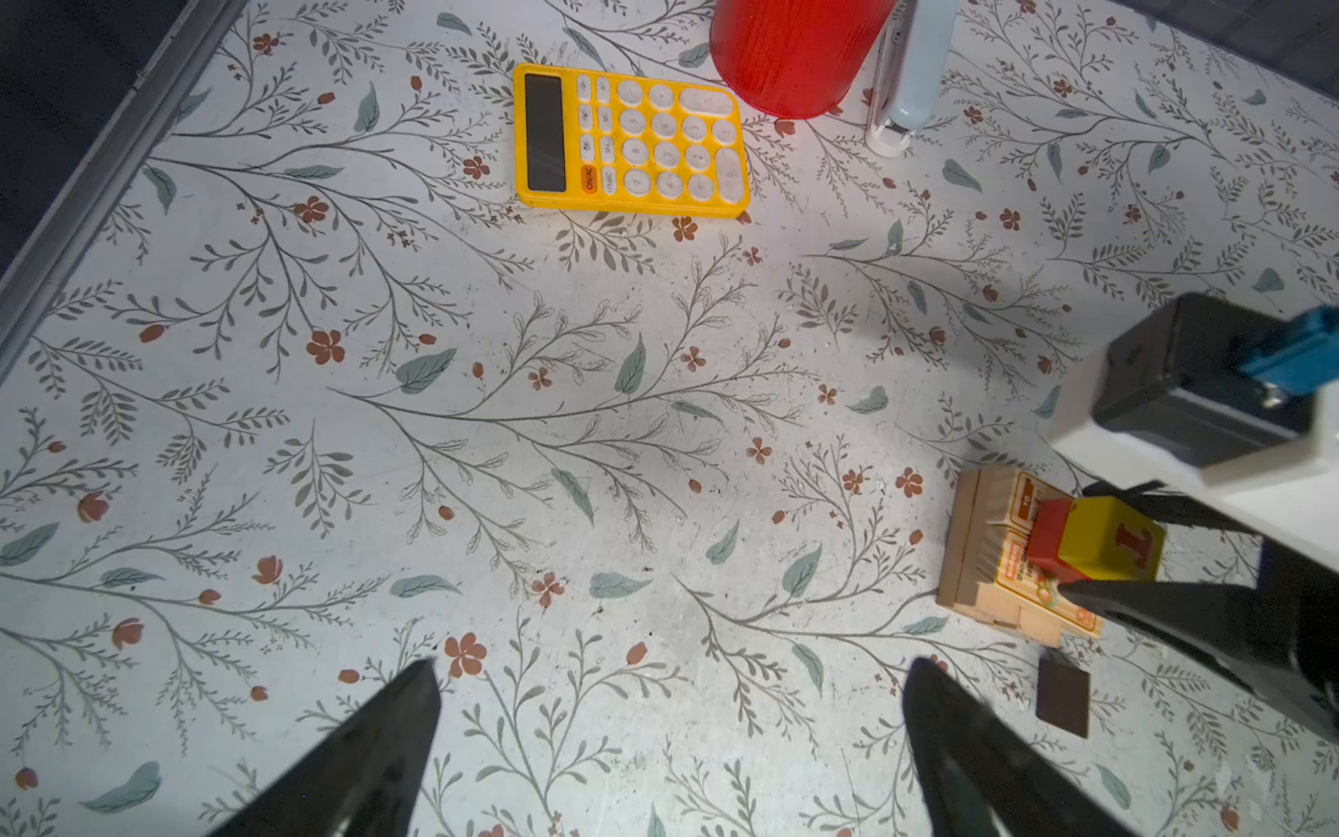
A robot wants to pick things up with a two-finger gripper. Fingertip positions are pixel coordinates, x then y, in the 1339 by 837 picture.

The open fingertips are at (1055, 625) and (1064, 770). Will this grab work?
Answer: No

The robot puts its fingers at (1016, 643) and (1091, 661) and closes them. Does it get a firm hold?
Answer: No

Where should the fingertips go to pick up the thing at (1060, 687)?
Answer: [[1046, 771], [1071, 625]]

